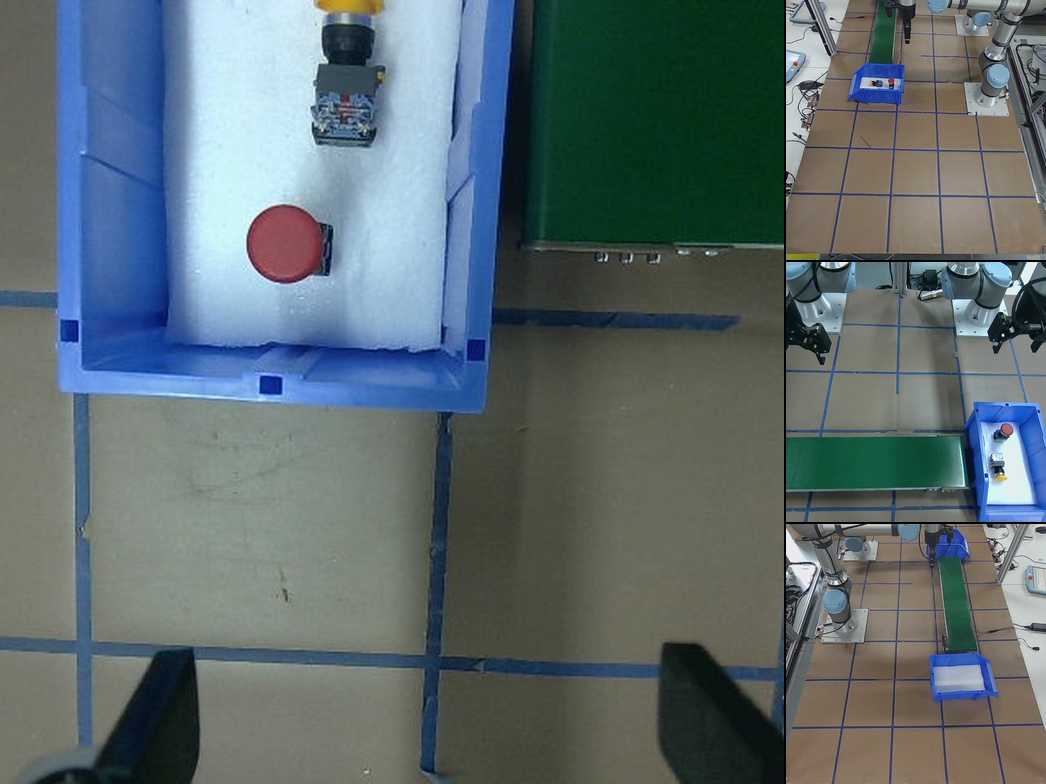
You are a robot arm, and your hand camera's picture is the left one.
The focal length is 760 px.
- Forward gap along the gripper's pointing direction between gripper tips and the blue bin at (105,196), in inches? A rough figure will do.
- approx. 9 in
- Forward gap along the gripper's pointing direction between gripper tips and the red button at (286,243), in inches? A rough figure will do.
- approx. 9 in
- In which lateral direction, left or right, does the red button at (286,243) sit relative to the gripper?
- left
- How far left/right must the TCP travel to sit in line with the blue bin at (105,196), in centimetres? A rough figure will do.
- left 14 cm
